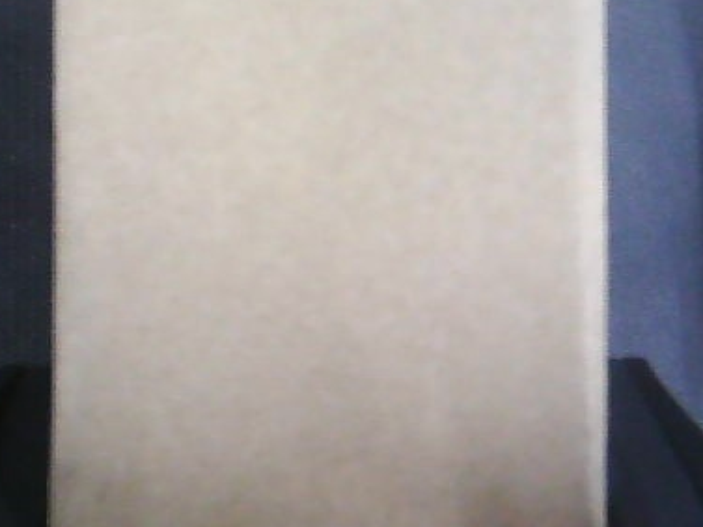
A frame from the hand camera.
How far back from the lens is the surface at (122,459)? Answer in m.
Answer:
0.081 m
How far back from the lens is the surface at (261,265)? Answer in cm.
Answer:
8.1 cm
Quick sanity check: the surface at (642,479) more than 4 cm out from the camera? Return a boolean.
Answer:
true
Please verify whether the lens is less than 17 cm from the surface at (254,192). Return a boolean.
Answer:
true
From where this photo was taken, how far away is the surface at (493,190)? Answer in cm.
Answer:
8.0 cm
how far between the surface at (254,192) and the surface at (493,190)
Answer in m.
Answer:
0.021 m
